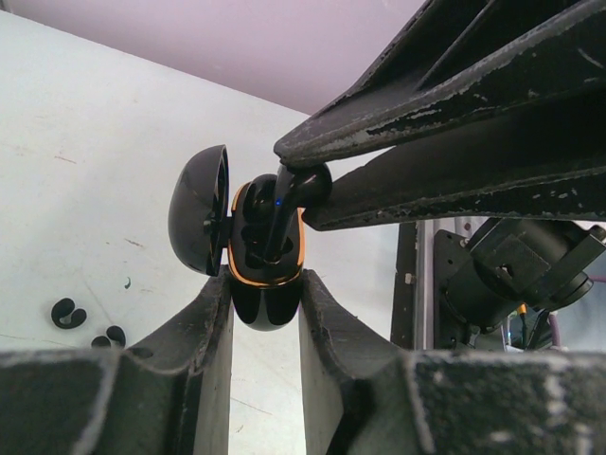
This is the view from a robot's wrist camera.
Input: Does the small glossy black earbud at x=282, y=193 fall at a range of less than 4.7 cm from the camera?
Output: No
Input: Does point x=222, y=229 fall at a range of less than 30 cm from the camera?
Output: Yes
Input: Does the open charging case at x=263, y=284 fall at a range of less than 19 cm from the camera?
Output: Yes
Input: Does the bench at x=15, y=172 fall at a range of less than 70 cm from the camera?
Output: Yes
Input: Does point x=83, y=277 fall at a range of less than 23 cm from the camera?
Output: No
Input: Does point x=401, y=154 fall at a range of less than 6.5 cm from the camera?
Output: No
